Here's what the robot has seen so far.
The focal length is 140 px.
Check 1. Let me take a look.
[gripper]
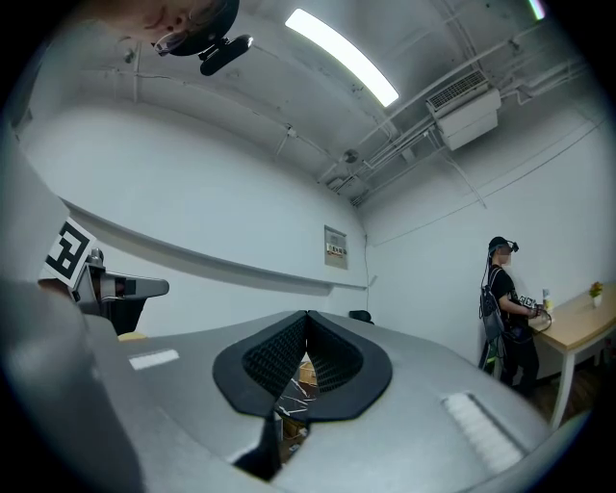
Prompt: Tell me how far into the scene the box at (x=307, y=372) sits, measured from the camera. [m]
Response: 0.65 m

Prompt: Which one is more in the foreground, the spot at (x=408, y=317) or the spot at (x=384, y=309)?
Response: The spot at (x=408, y=317)

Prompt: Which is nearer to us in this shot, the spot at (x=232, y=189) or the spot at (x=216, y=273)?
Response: The spot at (x=216, y=273)

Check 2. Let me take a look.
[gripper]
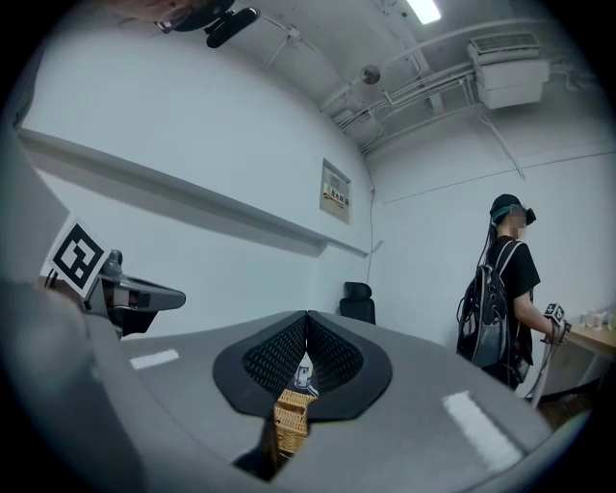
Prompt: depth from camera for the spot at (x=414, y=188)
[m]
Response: 1.36 m

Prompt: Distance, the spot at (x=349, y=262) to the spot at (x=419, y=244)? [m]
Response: 0.75 m

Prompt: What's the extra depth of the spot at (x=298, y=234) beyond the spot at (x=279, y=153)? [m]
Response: 0.22 m

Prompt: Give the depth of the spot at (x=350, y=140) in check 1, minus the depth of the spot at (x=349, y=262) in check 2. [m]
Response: 0.42 m

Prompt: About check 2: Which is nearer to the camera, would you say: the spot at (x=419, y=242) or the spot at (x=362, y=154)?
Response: The spot at (x=419, y=242)

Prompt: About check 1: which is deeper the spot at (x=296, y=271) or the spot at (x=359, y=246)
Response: The spot at (x=359, y=246)

